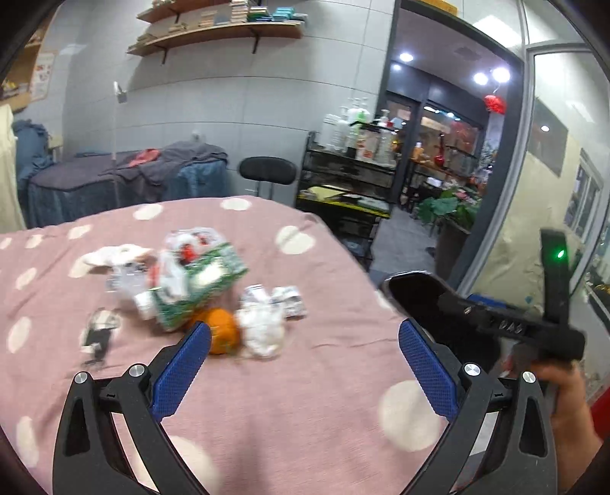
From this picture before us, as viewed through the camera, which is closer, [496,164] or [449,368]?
[449,368]

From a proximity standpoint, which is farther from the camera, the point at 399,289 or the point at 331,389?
the point at 399,289

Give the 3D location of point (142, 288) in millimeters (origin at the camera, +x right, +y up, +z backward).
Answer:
(-179, -36, -209)

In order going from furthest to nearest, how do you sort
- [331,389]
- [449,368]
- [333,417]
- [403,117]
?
[403,117] > [331,389] > [333,417] > [449,368]

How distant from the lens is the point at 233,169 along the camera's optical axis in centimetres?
132.7

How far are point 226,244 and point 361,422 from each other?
23.6 centimetres

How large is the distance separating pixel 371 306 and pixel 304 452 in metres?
0.203

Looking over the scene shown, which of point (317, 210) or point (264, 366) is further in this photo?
point (317, 210)

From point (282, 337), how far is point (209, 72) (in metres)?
1.536

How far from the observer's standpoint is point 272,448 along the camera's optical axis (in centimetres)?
12.6

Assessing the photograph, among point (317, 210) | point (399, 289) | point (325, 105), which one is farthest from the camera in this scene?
point (325, 105)

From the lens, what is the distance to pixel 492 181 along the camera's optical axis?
1193 mm

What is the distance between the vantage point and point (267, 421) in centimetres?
14.7

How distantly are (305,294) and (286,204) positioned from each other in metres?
1.073

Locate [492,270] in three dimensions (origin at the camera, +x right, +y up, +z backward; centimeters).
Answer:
(143.4, -11.7, -138.5)

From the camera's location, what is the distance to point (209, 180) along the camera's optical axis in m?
0.977

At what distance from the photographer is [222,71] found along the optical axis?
101.0 centimetres

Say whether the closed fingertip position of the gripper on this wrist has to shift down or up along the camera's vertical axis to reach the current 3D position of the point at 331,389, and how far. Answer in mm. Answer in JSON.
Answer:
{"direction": "down", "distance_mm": 81}

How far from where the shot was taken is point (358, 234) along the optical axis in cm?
95.2

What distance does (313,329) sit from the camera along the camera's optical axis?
0.862 ft

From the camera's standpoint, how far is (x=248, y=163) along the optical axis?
3.707 feet

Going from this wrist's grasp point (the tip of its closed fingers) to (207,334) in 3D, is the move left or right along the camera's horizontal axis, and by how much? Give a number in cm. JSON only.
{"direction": "left", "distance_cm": 4.9}

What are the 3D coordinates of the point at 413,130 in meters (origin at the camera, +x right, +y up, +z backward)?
(2.005, 2.337, -3.586)

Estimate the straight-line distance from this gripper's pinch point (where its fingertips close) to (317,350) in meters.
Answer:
0.117

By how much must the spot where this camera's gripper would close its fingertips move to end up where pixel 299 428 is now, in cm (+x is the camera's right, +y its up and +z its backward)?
(-0.5, -9.7, -1.2)

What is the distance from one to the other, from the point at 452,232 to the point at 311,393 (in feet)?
6.968
